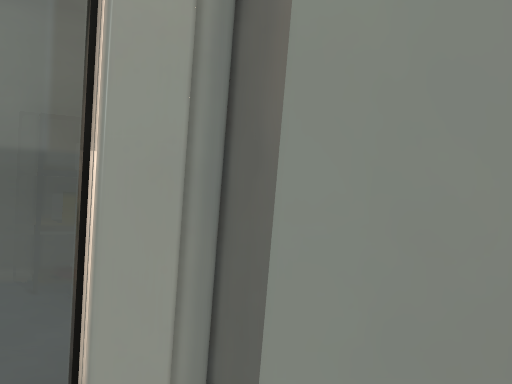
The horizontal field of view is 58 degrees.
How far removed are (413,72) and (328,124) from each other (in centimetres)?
8.3

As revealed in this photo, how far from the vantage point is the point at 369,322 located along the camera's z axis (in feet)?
1.13

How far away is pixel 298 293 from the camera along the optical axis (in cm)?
31.2

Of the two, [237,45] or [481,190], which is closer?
[237,45]

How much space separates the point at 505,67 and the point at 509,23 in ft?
0.11

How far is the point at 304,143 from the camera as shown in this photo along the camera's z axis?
0.30 metres

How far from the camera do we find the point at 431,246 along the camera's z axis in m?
0.36

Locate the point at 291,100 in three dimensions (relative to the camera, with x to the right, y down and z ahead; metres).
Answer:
(0.022, -0.058, 0.293)

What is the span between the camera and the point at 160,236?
1.082 ft

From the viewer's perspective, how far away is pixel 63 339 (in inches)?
76.54

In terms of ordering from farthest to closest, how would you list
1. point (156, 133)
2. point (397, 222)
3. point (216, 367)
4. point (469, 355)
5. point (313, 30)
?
point (469, 355)
point (216, 367)
point (397, 222)
point (156, 133)
point (313, 30)

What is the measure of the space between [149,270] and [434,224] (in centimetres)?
22.0

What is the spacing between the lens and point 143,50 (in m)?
0.31

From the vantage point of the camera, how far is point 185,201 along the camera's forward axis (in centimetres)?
35.8

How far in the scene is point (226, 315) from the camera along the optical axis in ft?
1.17

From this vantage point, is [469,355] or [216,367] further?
[469,355]

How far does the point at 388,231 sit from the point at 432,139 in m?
0.08

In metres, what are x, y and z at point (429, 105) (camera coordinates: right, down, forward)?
(0.129, -0.065, 0.346)

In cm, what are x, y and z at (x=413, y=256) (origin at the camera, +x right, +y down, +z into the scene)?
(12.1, 5.0, 35.6)

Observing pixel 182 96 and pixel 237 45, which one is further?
pixel 237 45

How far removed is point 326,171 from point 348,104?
0.05 metres

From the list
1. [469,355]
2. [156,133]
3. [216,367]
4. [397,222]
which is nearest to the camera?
[156,133]

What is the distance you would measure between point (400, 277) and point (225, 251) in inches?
5.34
